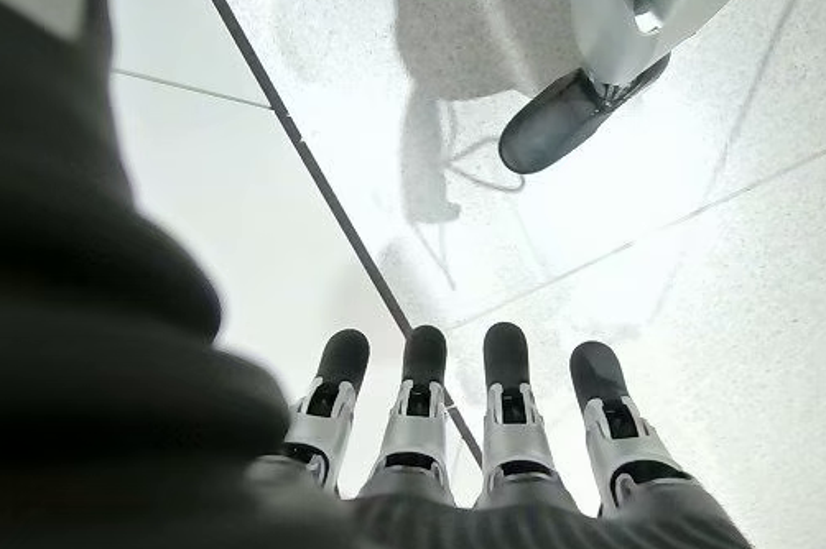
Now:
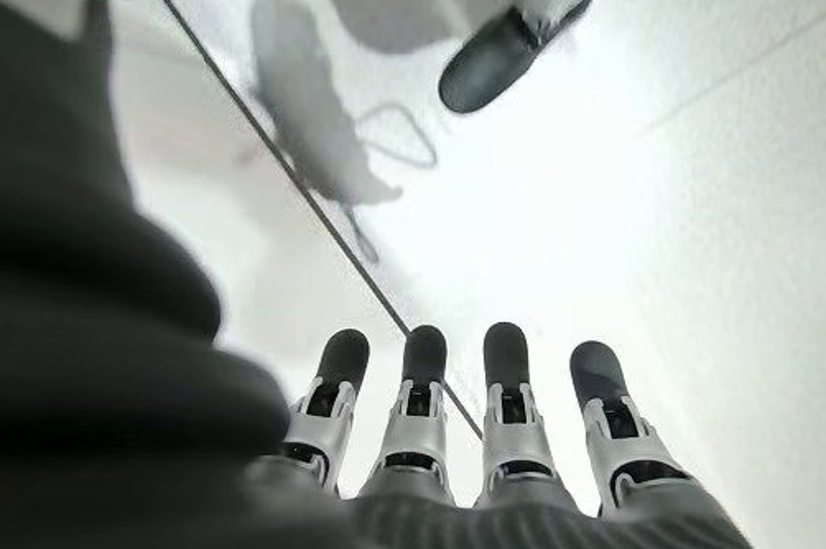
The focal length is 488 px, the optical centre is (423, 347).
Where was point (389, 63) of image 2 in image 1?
[451, 116]
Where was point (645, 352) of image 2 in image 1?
[695, 438]
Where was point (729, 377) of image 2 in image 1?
[789, 478]
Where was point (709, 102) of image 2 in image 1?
[790, 181]
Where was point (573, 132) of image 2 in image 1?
[635, 199]
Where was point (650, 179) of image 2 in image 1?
[717, 256]
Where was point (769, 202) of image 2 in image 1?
out of view
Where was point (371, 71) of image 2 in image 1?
[432, 122]
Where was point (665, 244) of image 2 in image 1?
[727, 325]
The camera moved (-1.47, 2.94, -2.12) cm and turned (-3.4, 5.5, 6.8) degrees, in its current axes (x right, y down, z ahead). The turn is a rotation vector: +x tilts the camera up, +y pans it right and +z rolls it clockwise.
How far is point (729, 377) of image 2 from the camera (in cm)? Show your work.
In image 1: (789, 478)
Lens distortion: small
Corrected for the turn = (789, 478) rotated by (3.4, -5.5, -6.8) degrees = (727, 402)
Parallax in y = 402 - 377 = 25 px
Pixels from centre = 402 - 347 = 55 px
Depth = (focal length * move down - pixels from centre * move ahead) / parallax = (488 * 2.94 - 55 * (-2.12)) / 25 = (1434.72 - (-116.6)) / 25 = 1551.32 / 25 = 62.1 cm
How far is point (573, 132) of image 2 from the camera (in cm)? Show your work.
In image 1: (635, 199)
Lens distortion: small
Corrected for the turn = (635, 199) rotated by (3.4, -5.5, -6.8) degrees = (565, 151)
Parallax in y = 151 - 132 = 19 px
Pixels from centre = 151 - 347 = -196 px
Depth = (focal length * move down - pixels from centre * move ahead) / parallax = (488 * 2.94 - (-196) * (-2.12)) / 19 = (1434.72 - 415.52) / 19 = 1019.2 / 19 = 53.6 cm
